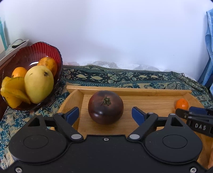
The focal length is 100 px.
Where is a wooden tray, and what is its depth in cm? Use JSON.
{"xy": [146, 99], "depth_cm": 23.2}
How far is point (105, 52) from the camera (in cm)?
39.6
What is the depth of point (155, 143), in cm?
4.9
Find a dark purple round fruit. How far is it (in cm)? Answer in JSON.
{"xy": [105, 107], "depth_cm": 16.2}
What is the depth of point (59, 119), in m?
0.083
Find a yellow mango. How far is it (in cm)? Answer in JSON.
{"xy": [38, 83], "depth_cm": 16.9}
